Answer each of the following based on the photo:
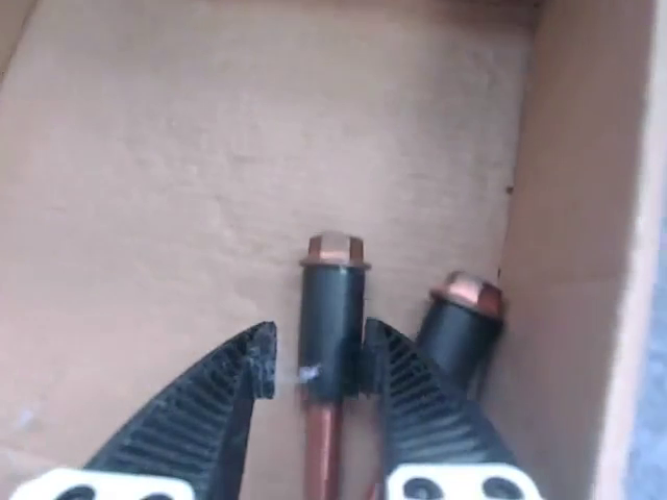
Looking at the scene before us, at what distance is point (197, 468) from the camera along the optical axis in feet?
0.261

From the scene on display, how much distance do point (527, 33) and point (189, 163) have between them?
0.415ft

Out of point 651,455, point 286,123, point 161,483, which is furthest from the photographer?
point 286,123

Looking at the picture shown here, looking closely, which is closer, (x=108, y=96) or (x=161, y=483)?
(x=161, y=483)

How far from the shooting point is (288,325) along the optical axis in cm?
15.5

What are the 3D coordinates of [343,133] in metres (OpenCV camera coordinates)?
(0.001, -0.039, 0.160)

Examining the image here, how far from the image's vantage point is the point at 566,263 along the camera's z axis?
0.100 metres

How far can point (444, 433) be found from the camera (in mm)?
87

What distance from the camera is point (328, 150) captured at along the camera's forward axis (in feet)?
0.525

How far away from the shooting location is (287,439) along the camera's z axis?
14.9 centimetres

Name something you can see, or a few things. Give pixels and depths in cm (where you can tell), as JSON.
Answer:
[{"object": "black sleeve", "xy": [330, 311], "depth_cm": 13.9}, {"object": "box wall", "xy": [583, 209]}, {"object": "cardboard box", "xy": [210, 157], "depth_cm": 16.5}]

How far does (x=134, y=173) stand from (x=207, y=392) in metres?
0.101

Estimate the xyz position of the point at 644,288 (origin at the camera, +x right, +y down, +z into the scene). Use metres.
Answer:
(0.048, 0.006, 0.074)

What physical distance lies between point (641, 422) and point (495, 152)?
3.60 inches

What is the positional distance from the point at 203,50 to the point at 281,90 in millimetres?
34

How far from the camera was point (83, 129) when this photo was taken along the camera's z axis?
0.171 m

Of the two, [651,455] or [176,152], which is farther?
[176,152]

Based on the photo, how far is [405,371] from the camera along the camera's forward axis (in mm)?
106
